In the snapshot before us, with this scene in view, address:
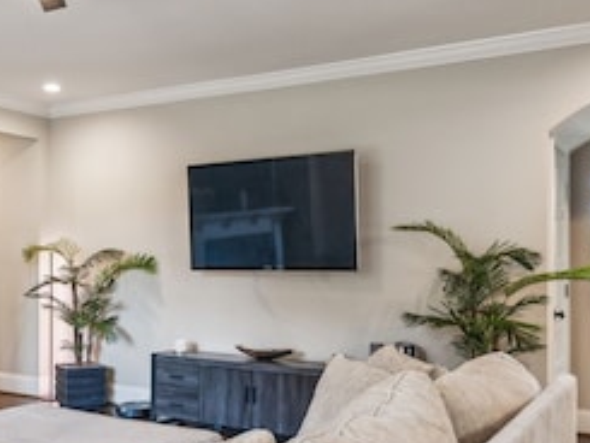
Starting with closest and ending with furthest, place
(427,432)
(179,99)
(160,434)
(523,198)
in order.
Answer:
(427,432), (160,434), (523,198), (179,99)

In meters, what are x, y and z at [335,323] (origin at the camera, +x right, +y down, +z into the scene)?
(0.27, 0.74, 5.59)

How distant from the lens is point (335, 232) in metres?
5.42

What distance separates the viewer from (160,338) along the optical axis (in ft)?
20.4

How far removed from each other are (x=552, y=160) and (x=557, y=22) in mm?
820

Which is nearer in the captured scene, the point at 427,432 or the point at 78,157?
the point at 427,432

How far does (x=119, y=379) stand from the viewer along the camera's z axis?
636cm

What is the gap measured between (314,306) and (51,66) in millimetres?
2566

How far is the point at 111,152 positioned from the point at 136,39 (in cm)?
180

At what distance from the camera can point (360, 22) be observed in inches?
186

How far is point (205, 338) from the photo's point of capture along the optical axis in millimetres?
6044

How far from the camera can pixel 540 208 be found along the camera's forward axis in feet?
16.6

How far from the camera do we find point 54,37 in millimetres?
4699

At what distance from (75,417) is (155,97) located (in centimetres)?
314

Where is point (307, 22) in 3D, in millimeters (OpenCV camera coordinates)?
(45, -1167, 4679)

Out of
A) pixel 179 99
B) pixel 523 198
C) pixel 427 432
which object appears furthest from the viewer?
pixel 179 99

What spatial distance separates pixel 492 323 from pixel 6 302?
4332 millimetres

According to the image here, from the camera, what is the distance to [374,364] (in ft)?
8.95

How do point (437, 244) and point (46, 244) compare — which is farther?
point (46, 244)

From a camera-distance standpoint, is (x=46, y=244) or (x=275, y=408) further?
(x=46, y=244)

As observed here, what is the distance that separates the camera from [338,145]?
5663 millimetres

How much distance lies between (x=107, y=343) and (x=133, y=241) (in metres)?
0.91

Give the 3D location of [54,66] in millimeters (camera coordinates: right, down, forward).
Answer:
(-1729, -1108, 5356)
